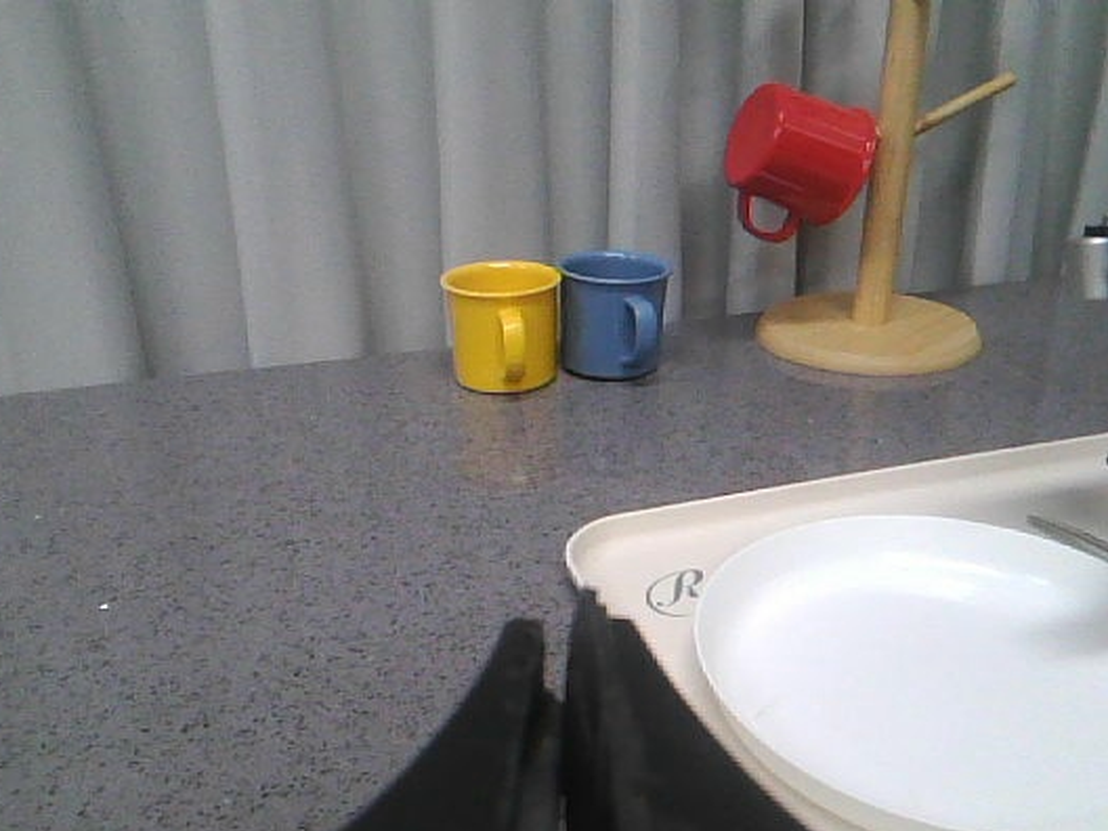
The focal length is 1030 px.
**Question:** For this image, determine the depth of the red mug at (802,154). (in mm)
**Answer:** 621 mm

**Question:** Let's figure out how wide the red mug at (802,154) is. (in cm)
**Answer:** 9.0 cm

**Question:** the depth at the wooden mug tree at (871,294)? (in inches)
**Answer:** 27.9 in

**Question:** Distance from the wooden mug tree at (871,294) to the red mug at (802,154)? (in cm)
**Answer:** 13.2 cm

